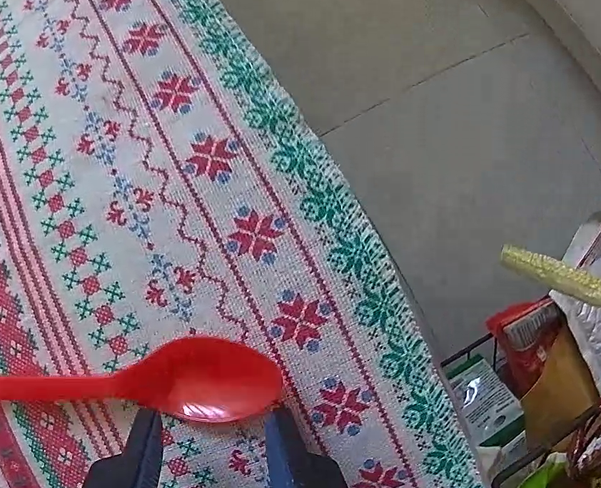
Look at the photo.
Operator: Work out how far the spot at <345, 473> is from the camera's viewpoint. (Unit: mm) Answer in JSON.
Robot: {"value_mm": 122}
Operator: What depth would a depth sensor at the camera report for the spot at <268, 123>, in mm? Answer in JSON.
Robot: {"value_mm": 139}
Operator: At what distance from the camera does the spot at <551, 145> appear, in mm? Answer in JSON.
Robot: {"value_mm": 460}
Operator: Tell me the distance from the viewpoint to the spot at <132, 93>. (Unit: mm) Answer in JSON.
Robot: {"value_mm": 142}
Operator: Would the spot at <507, 2> be more than 200 millimeters from the camera in this shot? Answer in JSON.
Robot: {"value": true}
Operator: Tell me whether the spot at <553, 481> is closer to the camera than the spot at <86, 400>. Answer in JSON.
Robot: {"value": false}
